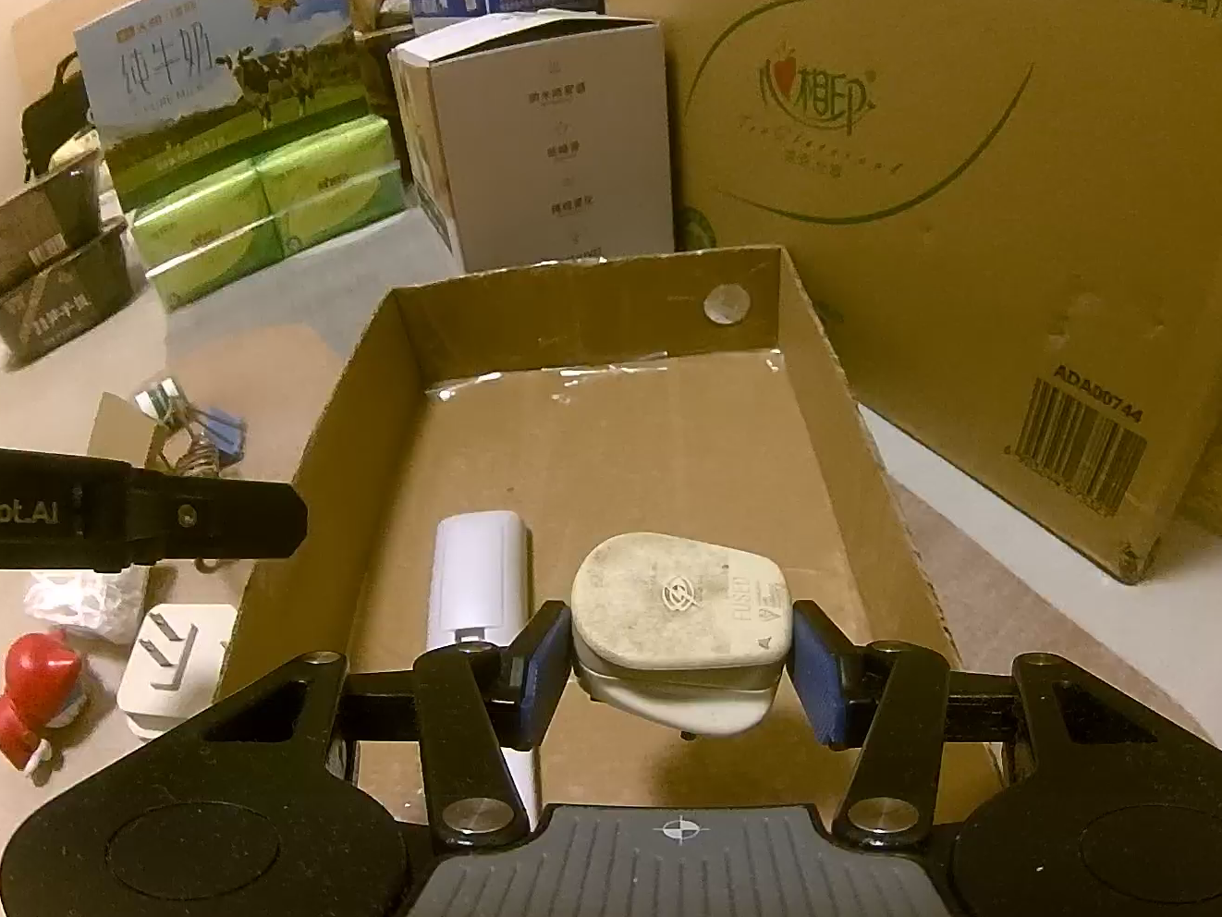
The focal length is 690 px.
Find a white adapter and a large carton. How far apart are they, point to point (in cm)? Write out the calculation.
White adapter: pixel (683, 626), depth ≈ 12.5 cm
Large carton: pixel (1017, 71), depth ≈ 19.4 cm
Gap in the image plane ≈ 20.2 cm
Depth gap = 19.4 - 12.5 = 6.9 cm
Total distance = √(gap in the image plane² + depth gap²) = √(20.2² + 6.9²) = 21.3 cm
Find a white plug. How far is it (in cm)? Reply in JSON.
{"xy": [170, 676], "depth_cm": 20.2}
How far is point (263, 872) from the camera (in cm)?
4.3
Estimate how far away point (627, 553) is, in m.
0.14
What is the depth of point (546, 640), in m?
0.11
